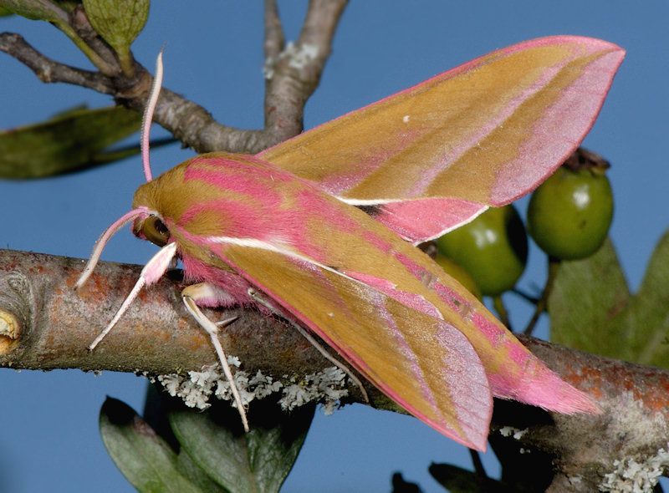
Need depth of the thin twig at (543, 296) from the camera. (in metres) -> 0.109 metres
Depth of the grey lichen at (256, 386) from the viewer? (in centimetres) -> 8.5 centimetres
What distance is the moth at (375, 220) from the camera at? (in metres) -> 0.084 metres
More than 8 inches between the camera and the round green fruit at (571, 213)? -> no
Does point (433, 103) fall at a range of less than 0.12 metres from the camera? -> yes
